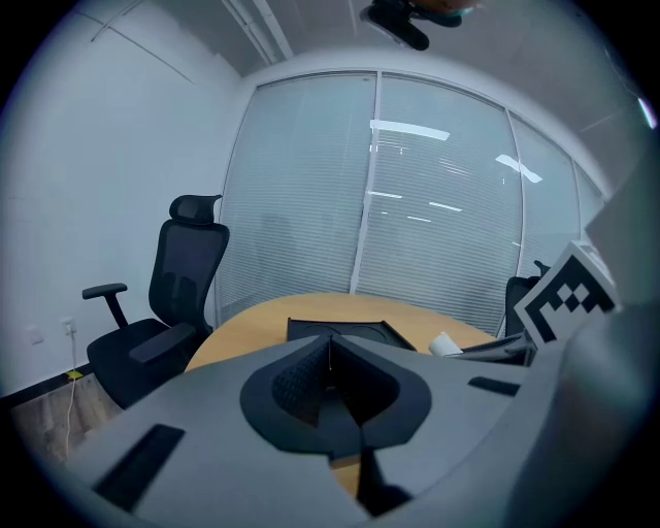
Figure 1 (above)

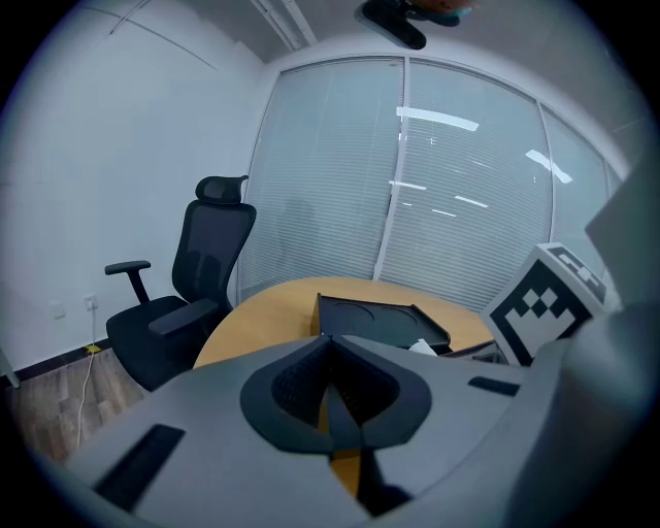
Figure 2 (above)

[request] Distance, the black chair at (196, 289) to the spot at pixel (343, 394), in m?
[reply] 0.887
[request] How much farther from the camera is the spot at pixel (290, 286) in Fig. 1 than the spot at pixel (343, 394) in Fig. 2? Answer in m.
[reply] 0.886
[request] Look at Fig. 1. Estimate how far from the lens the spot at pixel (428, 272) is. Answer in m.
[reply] 0.783
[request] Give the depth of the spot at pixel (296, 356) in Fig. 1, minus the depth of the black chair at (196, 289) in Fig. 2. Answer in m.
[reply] -0.573
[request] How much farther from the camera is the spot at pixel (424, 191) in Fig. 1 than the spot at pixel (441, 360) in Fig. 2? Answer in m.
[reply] 0.683
